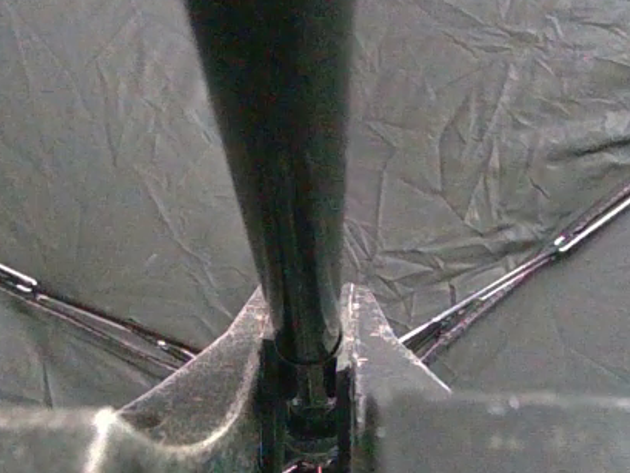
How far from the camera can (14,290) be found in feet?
0.932

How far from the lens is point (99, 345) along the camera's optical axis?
10.73 inches

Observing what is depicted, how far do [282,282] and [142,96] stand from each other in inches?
9.90

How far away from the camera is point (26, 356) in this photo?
276 millimetres

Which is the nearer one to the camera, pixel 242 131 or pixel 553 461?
pixel 553 461

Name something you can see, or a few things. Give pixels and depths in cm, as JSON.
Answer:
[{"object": "shaft", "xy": [267, 70], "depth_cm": 4.7}]

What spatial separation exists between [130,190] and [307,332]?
0.727 ft

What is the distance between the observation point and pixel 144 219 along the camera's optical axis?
0.288 metres

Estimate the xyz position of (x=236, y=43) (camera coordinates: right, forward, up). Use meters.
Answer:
(-0.005, 0.045, 0.013)

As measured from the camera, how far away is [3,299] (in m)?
0.285

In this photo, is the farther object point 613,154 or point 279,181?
point 613,154

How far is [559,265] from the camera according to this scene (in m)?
0.265

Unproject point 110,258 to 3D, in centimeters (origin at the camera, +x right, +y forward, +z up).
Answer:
(-8.5, 28.4, -0.9)

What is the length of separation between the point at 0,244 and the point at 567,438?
0.969ft

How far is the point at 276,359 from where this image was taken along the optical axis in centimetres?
10.2

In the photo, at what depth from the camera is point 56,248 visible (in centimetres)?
28.7

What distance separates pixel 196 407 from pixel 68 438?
4.7 centimetres

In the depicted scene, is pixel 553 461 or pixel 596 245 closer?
pixel 553 461
